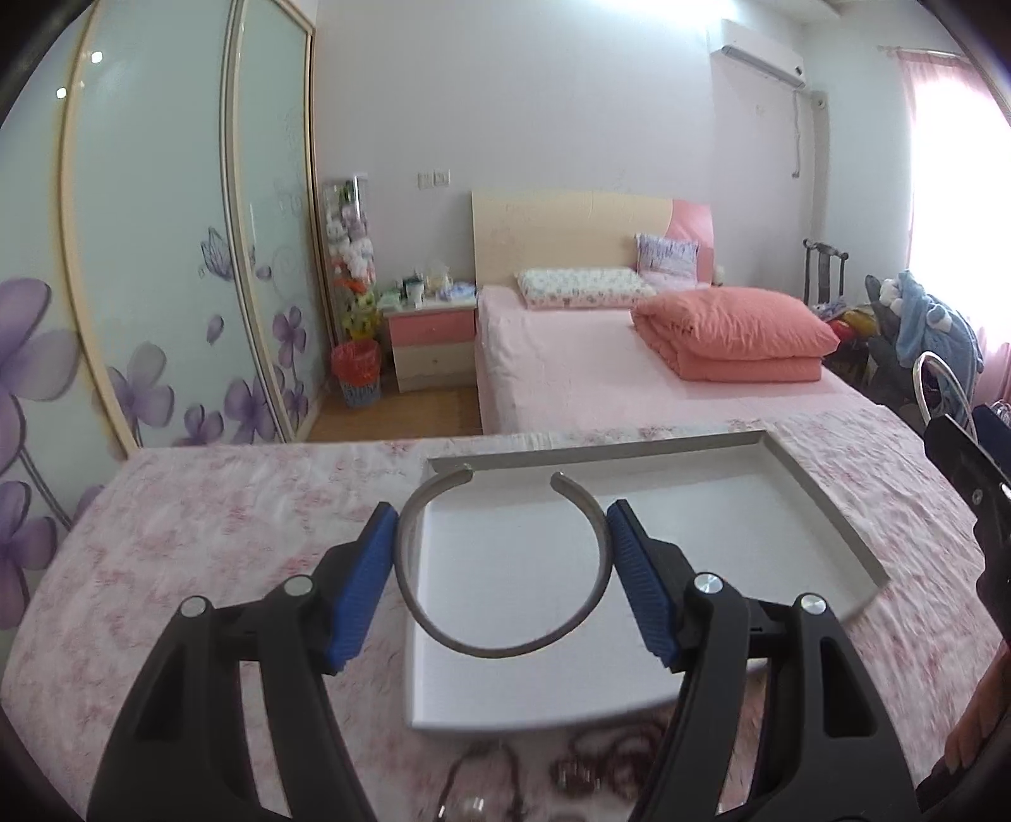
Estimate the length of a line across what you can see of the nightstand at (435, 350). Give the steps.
Actual span: about 44.9 cm
Edges: (430, 302), (439, 387)
Apparent span = sqrt((439 - 430)^2 + (387 - 302)^2) = 85 px
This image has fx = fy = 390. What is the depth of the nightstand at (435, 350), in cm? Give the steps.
Depth = focal length * actual span / apparent span = 390 * 44.9 / 85 = 206.0 cm
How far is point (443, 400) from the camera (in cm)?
194.9
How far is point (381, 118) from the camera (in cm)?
159.1
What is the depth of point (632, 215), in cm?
194.7
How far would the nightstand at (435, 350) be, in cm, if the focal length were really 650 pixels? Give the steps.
Depth = focal length * actual span / apparent span = 650 * 44.9 / 85 = 343.4 cm
